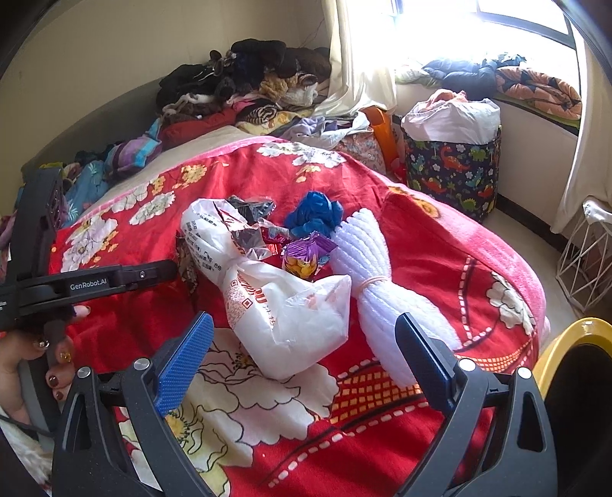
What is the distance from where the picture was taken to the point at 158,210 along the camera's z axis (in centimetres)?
38.3

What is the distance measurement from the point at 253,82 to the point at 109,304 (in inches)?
62.66

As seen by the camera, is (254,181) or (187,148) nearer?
(254,181)

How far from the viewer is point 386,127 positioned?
4.285ft

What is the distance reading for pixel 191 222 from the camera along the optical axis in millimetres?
170

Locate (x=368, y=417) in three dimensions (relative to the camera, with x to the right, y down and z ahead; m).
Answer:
(0.040, 0.104, 0.115)

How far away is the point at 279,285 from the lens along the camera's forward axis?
13.1 cm

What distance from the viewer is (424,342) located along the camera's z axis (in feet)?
0.27

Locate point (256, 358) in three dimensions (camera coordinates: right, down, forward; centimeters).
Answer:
(-2.6, 5.9, 11.7)

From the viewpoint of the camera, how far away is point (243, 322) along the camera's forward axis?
0.12 m

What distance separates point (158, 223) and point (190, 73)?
5.351 feet

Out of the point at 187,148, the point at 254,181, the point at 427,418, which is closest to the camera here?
the point at 427,418

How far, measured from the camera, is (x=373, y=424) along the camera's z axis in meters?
0.11

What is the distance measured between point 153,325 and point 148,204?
0.36 metres

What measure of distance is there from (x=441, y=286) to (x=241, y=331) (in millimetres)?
172

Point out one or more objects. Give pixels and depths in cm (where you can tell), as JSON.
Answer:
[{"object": "dinosaur-print basket", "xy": [451, 168], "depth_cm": 83.4}, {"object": "white bag", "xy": [283, 306], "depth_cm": 12.0}, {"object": "crumpled blue bag", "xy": [313, 214], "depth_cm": 23.0}, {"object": "yellow-rimmed bin", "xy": [566, 336]}, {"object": "silver foil wrapper", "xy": [248, 237]}, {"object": "purple wrapper", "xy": [306, 256], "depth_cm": 14.5}]

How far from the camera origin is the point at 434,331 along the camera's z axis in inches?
4.40

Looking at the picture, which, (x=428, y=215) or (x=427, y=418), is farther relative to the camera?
(x=428, y=215)
